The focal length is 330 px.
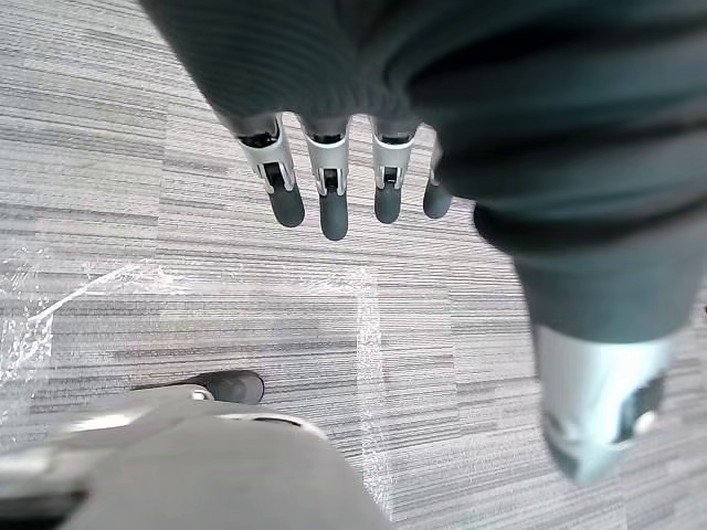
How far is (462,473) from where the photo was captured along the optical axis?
658 millimetres

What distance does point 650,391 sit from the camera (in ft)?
0.223

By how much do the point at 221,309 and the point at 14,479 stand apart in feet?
1.230

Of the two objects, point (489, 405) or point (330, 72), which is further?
point (489, 405)

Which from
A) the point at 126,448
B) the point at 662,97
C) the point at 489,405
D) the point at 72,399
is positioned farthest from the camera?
the point at 489,405

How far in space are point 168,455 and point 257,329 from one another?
38.6 centimetres

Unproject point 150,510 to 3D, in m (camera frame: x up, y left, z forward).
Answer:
(-0.089, 0.080, 0.124)

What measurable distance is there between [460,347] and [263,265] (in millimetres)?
428

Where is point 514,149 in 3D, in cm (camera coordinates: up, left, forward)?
(1.9, -2.3, 5.0)

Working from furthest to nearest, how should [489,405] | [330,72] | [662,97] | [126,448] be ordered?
[489,405] > [126,448] > [330,72] > [662,97]

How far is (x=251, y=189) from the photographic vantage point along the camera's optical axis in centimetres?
56.8

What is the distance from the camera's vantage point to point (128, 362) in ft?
1.541

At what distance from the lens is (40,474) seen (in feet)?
0.509

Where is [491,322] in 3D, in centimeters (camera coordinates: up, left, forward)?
(-10.8, -28.2, 74.1)

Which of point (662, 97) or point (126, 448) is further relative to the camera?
point (126, 448)

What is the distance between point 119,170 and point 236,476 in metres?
0.523

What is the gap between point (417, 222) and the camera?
0.695m

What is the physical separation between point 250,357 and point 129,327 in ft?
0.563

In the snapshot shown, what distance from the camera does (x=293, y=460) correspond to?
0.606 ft

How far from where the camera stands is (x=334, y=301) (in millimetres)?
598

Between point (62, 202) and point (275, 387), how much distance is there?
0.404 metres

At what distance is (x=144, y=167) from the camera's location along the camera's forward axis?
20.10 inches

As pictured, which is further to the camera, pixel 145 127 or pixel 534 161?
pixel 145 127
